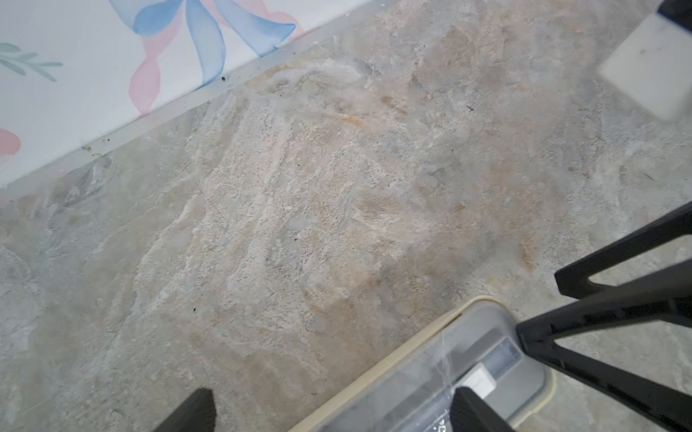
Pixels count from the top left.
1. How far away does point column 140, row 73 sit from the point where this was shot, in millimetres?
272mm
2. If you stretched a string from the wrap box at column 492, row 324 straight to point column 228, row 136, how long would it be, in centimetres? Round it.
25cm
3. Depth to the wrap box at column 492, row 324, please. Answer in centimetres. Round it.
15cm
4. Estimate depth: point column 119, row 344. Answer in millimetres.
190mm
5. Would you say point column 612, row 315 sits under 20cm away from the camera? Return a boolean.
true
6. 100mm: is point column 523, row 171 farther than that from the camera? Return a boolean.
true
